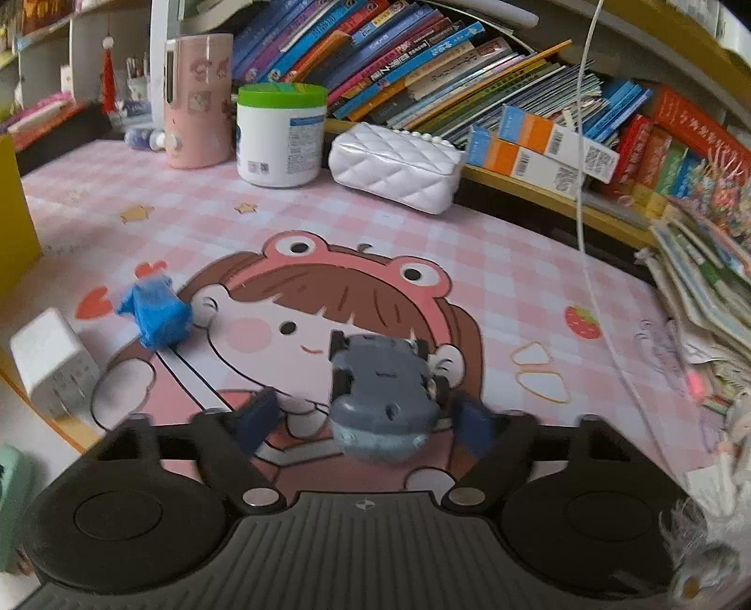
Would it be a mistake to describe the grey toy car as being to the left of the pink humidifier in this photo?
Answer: yes
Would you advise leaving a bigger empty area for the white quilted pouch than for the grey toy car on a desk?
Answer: yes
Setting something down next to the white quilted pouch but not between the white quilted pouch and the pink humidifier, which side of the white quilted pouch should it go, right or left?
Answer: right
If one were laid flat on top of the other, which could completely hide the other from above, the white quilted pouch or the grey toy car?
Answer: the white quilted pouch
